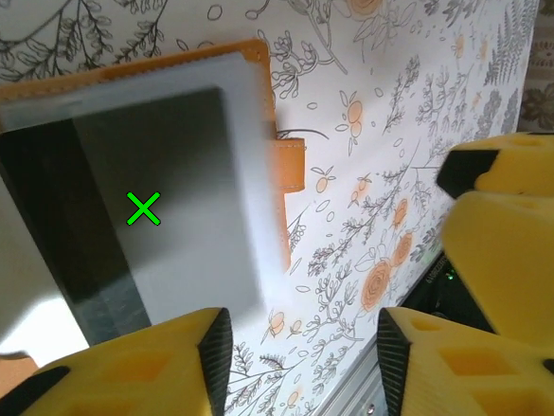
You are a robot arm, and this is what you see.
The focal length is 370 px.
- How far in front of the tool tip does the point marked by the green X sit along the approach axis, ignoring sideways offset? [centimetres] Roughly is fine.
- 2 cm forward.
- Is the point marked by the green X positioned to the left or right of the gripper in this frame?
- Left!
